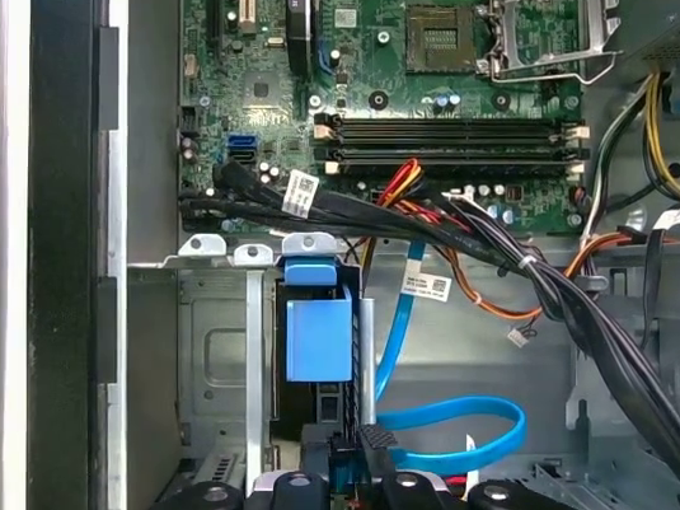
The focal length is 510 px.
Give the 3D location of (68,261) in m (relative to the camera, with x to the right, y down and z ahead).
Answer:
(-0.079, 0.002, 0.141)

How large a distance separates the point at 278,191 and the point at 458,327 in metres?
0.15

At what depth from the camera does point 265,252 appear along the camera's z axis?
0.16 metres

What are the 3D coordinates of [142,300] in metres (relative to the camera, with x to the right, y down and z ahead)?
(-0.094, 0.022, 0.235)

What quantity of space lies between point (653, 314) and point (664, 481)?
0.08 m

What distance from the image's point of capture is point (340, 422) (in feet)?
0.55

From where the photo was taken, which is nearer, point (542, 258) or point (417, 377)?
point (542, 258)

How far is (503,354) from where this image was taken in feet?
1.07

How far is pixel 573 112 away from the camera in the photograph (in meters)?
0.31

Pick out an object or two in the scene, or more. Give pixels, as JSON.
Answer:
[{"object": "blue data cable", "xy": [492, 450]}]

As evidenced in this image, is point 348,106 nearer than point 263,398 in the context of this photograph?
No

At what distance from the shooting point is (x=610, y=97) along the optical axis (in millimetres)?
326

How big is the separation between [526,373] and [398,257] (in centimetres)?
11.0

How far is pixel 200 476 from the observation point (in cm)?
27.3

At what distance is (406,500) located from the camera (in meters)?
0.11

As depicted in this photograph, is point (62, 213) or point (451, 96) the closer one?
point (62, 213)

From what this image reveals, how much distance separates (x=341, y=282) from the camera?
16.9 centimetres

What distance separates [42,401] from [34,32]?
107 millimetres
